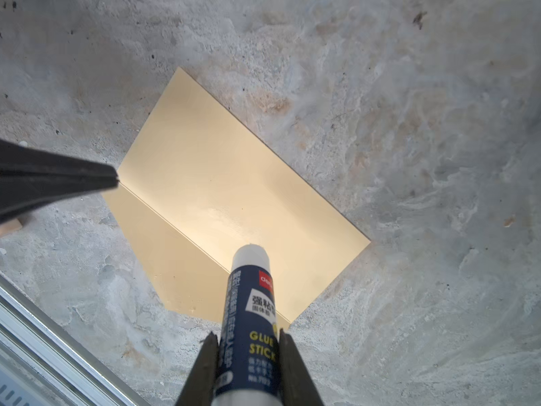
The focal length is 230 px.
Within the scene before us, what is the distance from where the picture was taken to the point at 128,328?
22.8cm

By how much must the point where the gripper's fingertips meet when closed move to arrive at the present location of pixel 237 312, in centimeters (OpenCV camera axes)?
(-0.5, -1.3, 0.3)

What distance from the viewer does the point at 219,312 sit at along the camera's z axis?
0.228m

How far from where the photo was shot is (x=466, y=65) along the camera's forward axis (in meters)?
0.198

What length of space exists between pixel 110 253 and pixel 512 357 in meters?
0.418

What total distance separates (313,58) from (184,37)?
4.14 inches

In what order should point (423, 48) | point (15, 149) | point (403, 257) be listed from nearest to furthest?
1. point (15, 149)
2. point (423, 48)
3. point (403, 257)

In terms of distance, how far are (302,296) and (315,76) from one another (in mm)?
186

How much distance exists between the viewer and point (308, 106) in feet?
0.652

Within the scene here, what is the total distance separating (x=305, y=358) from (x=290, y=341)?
0.194 meters

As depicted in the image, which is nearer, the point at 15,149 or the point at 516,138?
the point at 15,149

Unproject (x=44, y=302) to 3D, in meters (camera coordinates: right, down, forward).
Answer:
(-0.248, 0.101, 0.221)

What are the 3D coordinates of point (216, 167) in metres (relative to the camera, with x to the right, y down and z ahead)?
(-0.050, -0.028, 0.204)

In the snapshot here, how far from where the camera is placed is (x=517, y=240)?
22.2 cm

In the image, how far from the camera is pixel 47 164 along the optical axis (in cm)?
8.8

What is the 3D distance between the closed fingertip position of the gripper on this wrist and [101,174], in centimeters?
10.2

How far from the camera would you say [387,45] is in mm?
194

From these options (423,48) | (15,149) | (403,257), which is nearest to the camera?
(15,149)

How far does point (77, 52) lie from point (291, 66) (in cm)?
17.9

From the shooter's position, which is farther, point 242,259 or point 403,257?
point 403,257

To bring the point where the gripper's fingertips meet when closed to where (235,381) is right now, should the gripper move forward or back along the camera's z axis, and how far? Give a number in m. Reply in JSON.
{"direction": "back", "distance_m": 0.021}

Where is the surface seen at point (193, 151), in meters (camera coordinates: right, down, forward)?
(-0.070, -0.042, 0.201)

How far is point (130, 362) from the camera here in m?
0.235

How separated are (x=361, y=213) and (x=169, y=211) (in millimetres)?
178

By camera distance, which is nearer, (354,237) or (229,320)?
(229,320)

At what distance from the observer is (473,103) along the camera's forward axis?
7.97 inches

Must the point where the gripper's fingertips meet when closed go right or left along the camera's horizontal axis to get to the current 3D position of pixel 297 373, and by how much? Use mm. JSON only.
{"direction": "right", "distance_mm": 18}
